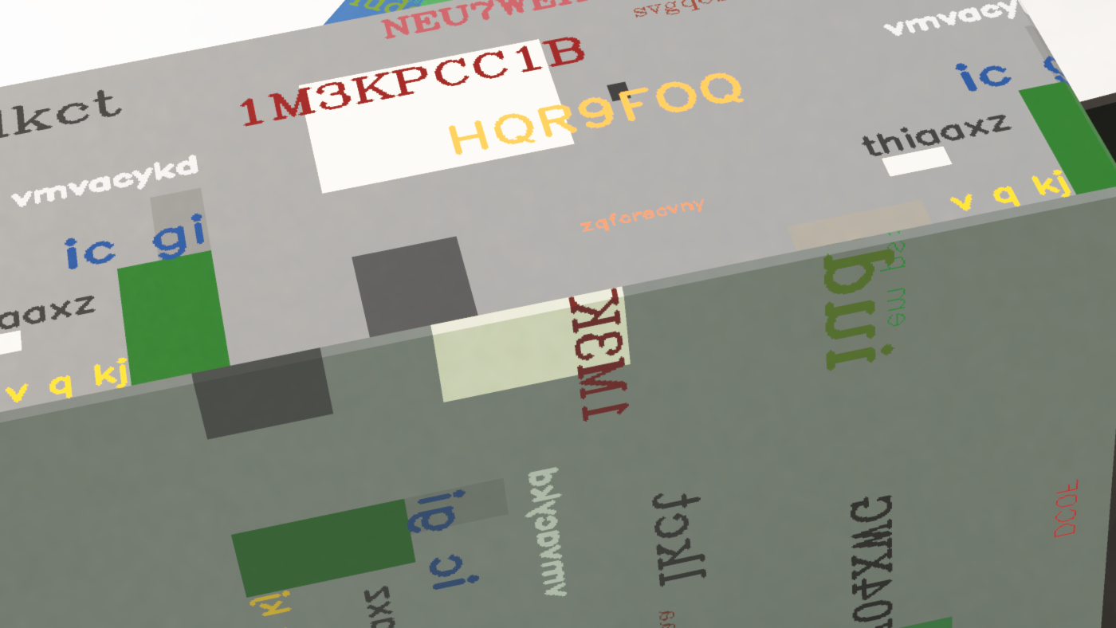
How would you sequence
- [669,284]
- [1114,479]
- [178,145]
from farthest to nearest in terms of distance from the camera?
1. [1114,479]
2. [178,145]
3. [669,284]

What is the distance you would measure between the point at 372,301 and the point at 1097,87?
398 mm

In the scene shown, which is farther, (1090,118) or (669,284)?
(1090,118)

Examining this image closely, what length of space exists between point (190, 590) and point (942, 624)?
99mm

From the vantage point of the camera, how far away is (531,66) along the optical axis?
0.331 metres

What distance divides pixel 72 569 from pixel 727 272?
0.083 metres

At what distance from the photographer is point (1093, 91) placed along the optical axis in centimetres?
66.3

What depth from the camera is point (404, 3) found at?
58.6 cm

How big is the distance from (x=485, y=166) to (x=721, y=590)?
0.062 meters

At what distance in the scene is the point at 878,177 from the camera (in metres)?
0.309

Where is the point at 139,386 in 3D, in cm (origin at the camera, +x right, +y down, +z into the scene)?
(-4.6, 0.8, 29.4)

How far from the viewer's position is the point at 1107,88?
66.3 cm

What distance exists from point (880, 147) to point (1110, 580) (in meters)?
0.249

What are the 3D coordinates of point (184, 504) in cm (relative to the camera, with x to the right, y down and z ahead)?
(-4.3, 2.2, 30.6)

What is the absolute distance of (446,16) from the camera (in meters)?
0.340

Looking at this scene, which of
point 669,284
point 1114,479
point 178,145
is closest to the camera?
point 669,284

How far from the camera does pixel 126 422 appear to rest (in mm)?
296

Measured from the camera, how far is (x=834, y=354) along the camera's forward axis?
1.022 feet

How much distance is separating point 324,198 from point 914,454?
0.078 meters

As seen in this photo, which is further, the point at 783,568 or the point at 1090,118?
the point at 1090,118

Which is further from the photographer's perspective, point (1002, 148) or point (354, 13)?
point (354, 13)

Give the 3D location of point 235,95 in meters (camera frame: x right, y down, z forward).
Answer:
(-0.040, -0.027, 0.332)

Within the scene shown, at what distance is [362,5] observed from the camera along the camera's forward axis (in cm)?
58.6
